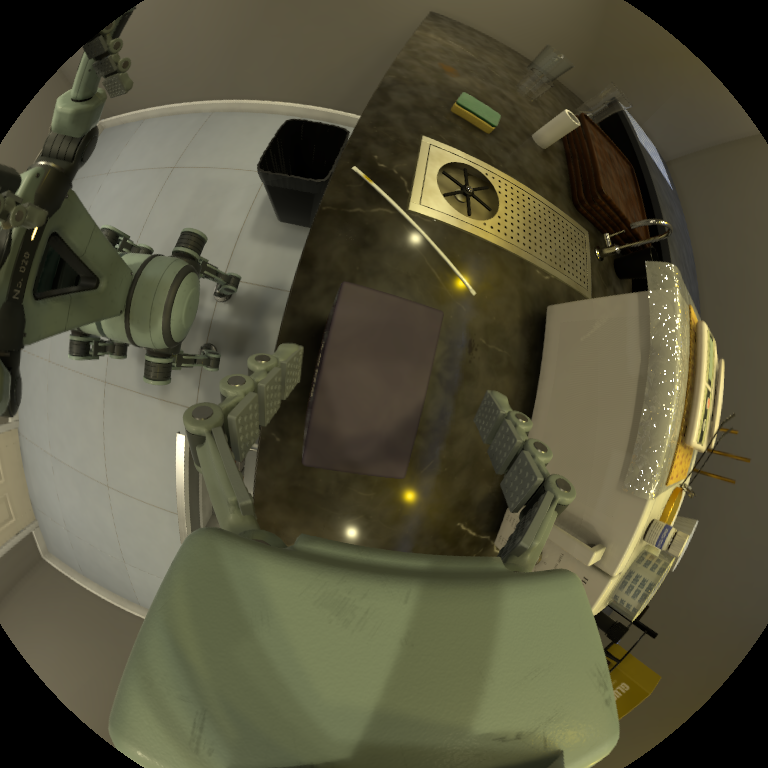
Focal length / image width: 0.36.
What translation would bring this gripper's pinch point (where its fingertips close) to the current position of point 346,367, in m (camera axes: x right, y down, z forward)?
(-0.029, -0.013, 0.021)

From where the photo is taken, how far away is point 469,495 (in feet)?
1.347

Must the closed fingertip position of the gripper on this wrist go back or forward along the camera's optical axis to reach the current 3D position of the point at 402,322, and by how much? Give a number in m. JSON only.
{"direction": "forward", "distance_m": 0.028}

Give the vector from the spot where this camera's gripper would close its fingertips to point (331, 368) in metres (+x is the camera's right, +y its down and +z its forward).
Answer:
(-0.038, -0.013, 0.019)

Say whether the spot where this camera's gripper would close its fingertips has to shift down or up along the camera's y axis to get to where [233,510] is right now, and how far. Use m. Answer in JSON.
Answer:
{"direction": "down", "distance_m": 0.029}

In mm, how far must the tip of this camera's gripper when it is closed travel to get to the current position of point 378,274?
240

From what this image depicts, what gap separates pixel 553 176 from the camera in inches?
16.30

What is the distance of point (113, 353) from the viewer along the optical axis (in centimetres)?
60.7

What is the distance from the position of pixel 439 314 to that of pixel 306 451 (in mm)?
129

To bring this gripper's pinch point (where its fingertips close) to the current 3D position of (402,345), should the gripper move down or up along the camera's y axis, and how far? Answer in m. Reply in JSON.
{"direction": "up", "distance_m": 0.028}

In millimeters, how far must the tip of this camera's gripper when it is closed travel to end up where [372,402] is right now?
32

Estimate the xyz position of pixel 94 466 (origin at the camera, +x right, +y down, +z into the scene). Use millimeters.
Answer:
(-1631, 465, 858)

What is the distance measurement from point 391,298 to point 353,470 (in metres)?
0.118

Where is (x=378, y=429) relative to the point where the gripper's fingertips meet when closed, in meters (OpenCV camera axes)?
(-0.009, 0.028, 0.031)

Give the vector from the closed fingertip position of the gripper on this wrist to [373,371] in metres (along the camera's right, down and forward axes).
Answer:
(-0.012, -0.011, 0.026)

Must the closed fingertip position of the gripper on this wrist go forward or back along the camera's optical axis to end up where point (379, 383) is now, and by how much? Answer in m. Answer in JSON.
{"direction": "forward", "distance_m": 0.028}

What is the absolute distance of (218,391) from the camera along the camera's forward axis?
105.7cm

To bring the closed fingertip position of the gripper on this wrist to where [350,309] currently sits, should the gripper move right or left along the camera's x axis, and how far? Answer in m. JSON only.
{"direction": "left", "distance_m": 0.026}

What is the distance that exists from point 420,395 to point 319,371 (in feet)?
0.229

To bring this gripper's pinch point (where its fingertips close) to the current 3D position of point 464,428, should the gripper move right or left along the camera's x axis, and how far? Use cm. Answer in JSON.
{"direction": "right", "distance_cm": 11.6}
